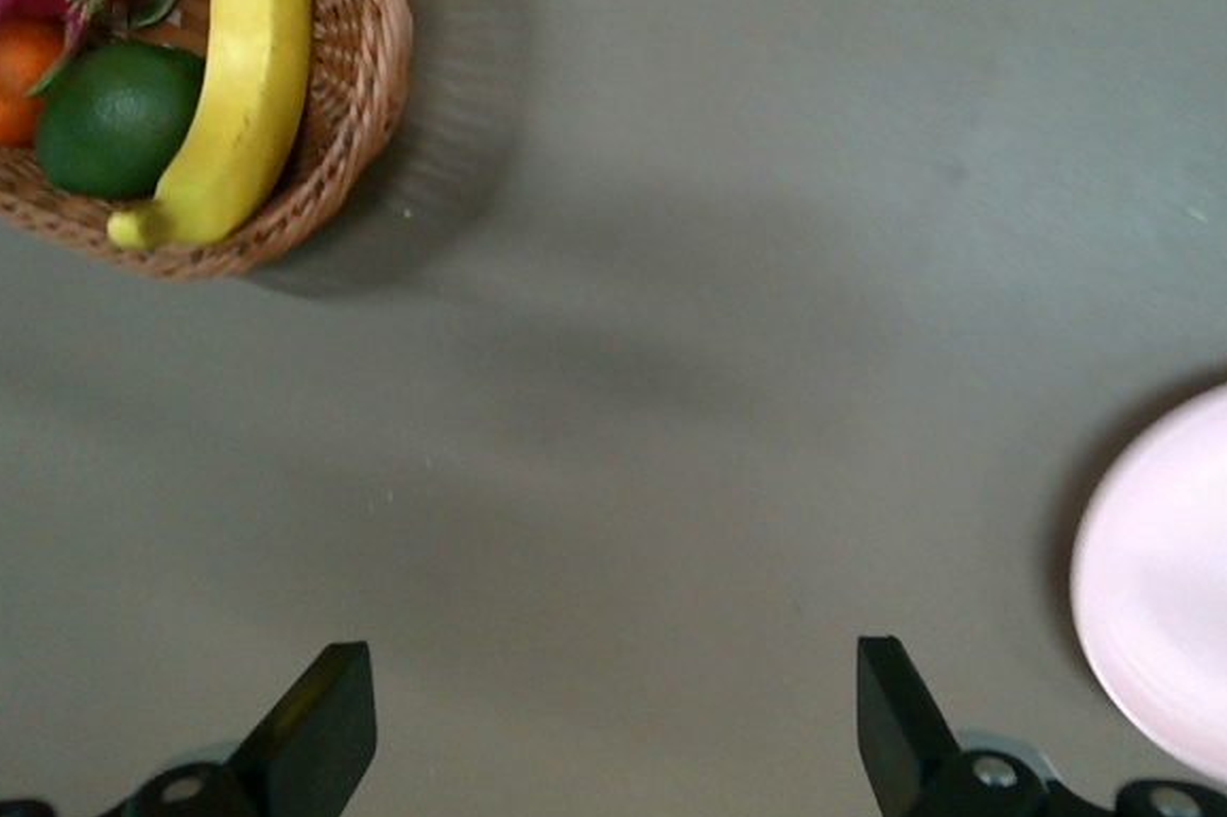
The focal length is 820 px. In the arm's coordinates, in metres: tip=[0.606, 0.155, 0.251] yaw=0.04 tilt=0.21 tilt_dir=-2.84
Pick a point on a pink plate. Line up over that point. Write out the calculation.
Pink plate: at (1208, 548)
Spot straight below the gripper: (746, 389)
Offset right in the image: about 0.213 m
Offset up in the image: about -0.067 m
Image right, in the arm's axes = (cos(yaw), sin(yaw)) = (cos(0.04), sin(0.04)) = (0.999, 0.040)
Image up, in the arm's axes = (-sin(yaw), cos(yaw)) = (-0.040, 0.999)
Move = offset right * image right + offset up * image up = 0.213 * (0.999, 0.040) + (-0.067) * (-0.040, 0.999) = (0.215, -0.058) m
Target = tip + move = (0.606, 0.155) + (0.215, -0.058) = (0.821, 0.097) m
Length of the move = sqrt(0.215^2 + (-0.058)^2) = 0.223 m
Already lined up (within 0.02 m)? 0.223 >= 0.02, so no
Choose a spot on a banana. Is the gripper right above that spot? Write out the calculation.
Banana: at (223, 172)
Spot straight below the gripper: (746, 389)
Offset right in the image: about -0.228 m
Offset up in the image: about 0.107 m
Image right, in the arm's axes = (cos(yaw), sin(yaw)) = (cos(0.04), sin(0.04)) = (0.999, 0.040)
Image up, in the arm's axes = (-sin(yaw), cos(yaw)) = (-0.040, 0.999)
Move = offset right * image right + offset up * image up = -0.228 * (0.999, 0.040) + 0.107 * (-0.040, 0.999) = (-0.232, 0.098) m
Target = tip + move = (0.606, 0.155) + (-0.232, 0.098) = (0.374, 0.253) m
Length of the move = sqrt((-0.232)^2 + 0.098^2) = 0.252 m
Lined up (within 0.02 m)? 0.252 >= 0.02, so no
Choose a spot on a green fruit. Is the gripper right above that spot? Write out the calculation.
Green fruit: at (119, 107)
Spot straight below the gripper: (746, 389)
Offset right in the image: about -0.275 m
Offset up in the image: about 0.137 m
Image right, in the arm's axes = (cos(yaw), sin(yaw)) = (cos(0.04), sin(0.04)) = (0.999, 0.040)
Image up, in the arm's axes = (-sin(yaw), cos(yaw)) = (-0.040, 0.999)
Move = offset right * image right + offset up * image up = -0.275 * (0.999, 0.040) + 0.137 * (-0.040, 0.999) = (-0.280, 0.126) m
Target = tip + move = (0.606, 0.155) + (-0.280, 0.126) = (0.326, 0.281) m
Length of the move = sqrt((-0.280)^2 + 0.126^2) = 0.307 m
Lined up (within 0.02 m)? 0.307 >= 0.02, so no
